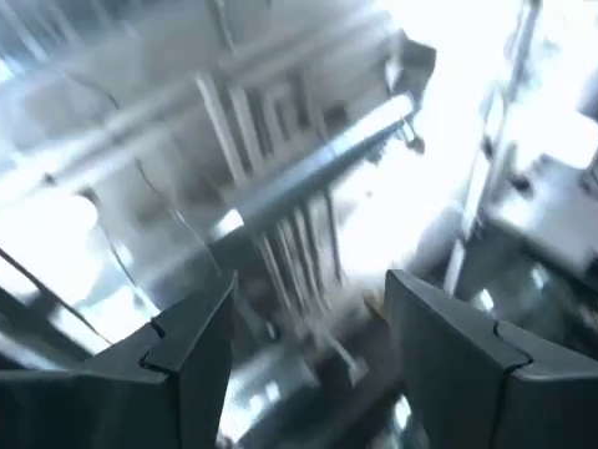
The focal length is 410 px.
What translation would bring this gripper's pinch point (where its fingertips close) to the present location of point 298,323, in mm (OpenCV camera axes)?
(-16, 933, 3799)

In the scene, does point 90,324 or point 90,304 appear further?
point 90,304

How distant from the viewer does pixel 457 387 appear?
72mm

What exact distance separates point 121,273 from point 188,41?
1244 mm

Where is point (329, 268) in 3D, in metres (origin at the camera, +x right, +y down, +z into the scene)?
(0.273, 0.402, 3.715)

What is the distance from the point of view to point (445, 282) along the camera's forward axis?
4637 mm

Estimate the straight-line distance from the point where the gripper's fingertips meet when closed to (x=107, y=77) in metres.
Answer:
1.977

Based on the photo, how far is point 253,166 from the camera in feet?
8.140

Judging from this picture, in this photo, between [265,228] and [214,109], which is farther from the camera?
[265,228]

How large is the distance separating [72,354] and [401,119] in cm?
245.2

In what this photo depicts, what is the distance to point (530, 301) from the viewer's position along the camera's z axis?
4278 mm

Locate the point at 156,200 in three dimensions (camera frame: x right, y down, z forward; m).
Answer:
(-0.795, -0.135, 2.227)

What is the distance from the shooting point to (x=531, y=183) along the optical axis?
4.281 meters

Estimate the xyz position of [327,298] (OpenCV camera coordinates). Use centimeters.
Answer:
(26.8, 72.1, 396.9)

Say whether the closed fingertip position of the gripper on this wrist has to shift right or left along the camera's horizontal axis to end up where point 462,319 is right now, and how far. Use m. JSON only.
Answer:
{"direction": "right", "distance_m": 0.024}

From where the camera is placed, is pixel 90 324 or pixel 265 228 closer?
pixel 90 324

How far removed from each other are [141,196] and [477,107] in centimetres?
250.5

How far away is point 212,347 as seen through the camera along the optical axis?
8.1 centimetres

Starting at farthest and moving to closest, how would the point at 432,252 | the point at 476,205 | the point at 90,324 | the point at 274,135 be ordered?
the point at 432,252 > the point at 476,205 > the point at 274,135 > the point at 90,324

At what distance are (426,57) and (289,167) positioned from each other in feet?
3.741

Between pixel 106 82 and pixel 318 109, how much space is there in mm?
1235

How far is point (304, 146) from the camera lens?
2.630m

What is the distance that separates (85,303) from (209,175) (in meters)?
0.966

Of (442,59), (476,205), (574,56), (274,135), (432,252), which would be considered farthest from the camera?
(432,252)

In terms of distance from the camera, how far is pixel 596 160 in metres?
3.823

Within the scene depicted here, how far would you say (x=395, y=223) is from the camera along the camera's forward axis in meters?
3.775

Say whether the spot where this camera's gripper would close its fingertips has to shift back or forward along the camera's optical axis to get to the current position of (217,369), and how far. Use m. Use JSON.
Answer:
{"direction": "back", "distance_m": 0.025}
